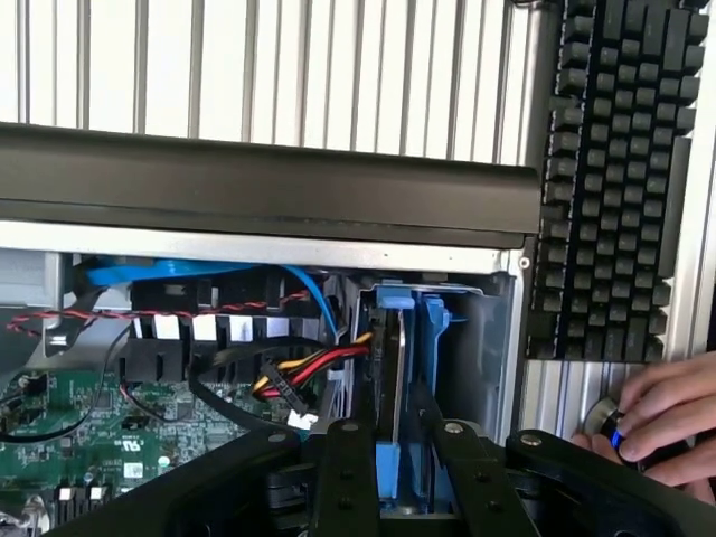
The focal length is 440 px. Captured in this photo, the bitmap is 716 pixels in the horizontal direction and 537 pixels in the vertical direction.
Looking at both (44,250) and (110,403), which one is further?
(110,403)

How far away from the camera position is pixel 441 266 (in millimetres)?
188

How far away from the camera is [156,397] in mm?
328

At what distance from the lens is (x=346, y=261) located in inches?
7.19

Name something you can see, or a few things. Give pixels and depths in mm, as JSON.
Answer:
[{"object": "black keyboard", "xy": [615, 168], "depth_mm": 342}, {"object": "green motherboard", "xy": [102, 436], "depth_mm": 326}, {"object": "disk", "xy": [397, 382], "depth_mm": 211}, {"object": "slatted table", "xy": [281, 67], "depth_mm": 341}]

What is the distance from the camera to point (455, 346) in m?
0.262

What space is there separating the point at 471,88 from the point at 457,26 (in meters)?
0.051

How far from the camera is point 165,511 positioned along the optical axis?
7.4 centimetres

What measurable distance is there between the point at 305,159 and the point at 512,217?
9.1 centimetres

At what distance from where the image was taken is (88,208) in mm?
169

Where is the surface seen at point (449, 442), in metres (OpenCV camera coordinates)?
(0.021, 0.039, 0.101)

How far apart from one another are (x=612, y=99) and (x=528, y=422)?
0.912 ft

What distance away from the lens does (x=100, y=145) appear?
16.9cm

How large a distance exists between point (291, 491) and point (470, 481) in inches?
1.60

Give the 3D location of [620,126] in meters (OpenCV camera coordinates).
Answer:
(0.204, -0.114, 0.338)

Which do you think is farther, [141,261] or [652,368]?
[652,368]

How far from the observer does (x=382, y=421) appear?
8.26 inches

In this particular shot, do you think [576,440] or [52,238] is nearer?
[52,238]
